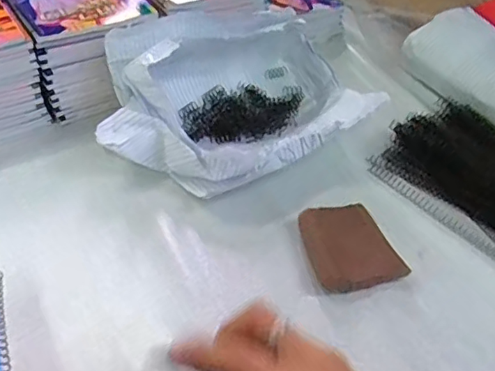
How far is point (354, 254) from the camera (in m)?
0.511
